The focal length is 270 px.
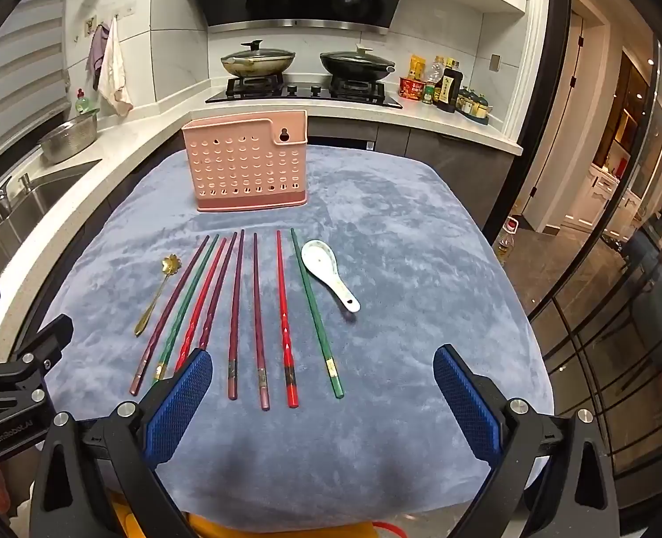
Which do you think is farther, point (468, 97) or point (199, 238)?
point (468, 97)

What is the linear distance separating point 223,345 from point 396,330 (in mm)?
182

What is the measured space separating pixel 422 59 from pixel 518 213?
180.0cm

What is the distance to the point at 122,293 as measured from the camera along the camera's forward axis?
0.281 meters

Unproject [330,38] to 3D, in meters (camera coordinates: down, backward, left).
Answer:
(-1.177, -1.028, -0.007)

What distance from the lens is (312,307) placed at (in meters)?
0.297

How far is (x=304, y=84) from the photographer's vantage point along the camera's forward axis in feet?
3.650

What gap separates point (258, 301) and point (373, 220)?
218 mm

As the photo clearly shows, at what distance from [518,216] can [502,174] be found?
1497 mm

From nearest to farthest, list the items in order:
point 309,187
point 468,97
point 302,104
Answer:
point 309,187 → point 302,104 → point 468,97

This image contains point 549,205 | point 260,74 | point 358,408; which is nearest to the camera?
point 358,408

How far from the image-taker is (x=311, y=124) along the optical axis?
34.22 inches

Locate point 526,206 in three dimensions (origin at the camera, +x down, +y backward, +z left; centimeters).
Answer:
(-60.5, -209.7, -187.3)

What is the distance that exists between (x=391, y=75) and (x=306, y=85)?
0.475 m

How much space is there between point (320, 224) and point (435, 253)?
0.569ft

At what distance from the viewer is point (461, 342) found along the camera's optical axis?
0.276 metres

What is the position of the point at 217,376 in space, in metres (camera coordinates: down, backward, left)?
(0.103, -0.234, 0.109)

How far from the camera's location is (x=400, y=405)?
0.227 m

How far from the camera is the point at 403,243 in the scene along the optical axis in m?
0.384

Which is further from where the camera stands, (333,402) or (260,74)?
(260,74)

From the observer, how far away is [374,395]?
23.3 centimetres

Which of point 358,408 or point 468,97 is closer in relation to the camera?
point 358,408

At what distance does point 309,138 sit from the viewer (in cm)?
91.0
